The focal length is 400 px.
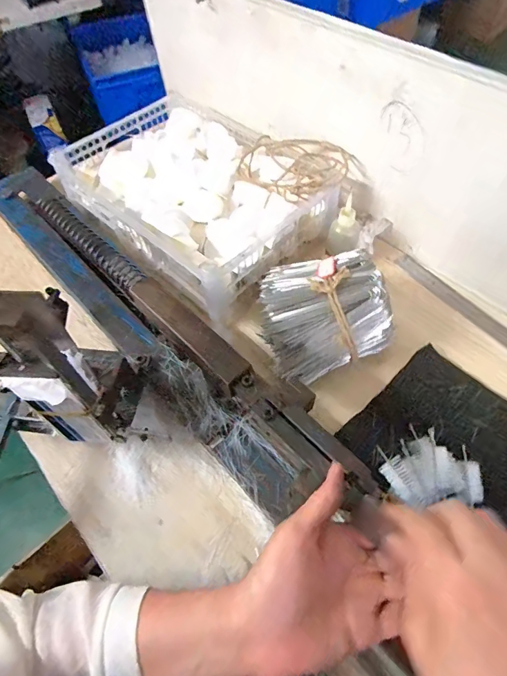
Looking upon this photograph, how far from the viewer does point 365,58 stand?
511 millimetres

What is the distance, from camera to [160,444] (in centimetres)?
49.7

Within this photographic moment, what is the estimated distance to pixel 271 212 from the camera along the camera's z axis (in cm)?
60.9

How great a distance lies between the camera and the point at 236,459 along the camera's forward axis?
1.443 feet

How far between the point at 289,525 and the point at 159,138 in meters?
0.619

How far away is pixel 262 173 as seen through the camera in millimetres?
642

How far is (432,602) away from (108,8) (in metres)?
2.480

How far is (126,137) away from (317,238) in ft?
1.329

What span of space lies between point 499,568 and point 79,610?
0.284m

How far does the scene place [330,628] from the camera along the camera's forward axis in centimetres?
26.4

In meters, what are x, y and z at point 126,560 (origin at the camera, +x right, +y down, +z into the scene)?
(-0.134, 0.233, 0.425)

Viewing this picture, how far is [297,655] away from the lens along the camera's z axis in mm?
255

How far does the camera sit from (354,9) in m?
2.111

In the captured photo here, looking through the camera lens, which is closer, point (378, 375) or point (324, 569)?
point (324, 569)

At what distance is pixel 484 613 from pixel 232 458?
10.88 inches

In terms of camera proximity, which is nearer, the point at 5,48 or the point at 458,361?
the point at 458,361

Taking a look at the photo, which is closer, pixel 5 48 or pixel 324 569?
pixel 324 569

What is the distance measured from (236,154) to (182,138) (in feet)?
0.339

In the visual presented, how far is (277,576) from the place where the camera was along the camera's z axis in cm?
25.9

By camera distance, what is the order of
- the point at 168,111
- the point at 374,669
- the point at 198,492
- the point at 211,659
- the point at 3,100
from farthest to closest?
the point at 3,100 > the point at 168,111 > the point at 198,492 > the point at 374,669 > the point at 211,659

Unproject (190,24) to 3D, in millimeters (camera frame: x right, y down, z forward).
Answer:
(-109, -544, 703)

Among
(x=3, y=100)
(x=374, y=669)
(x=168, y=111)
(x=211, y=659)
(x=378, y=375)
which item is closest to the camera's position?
(x=211, y=659)

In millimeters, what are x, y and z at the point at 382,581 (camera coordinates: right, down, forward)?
(90, 170, 282)
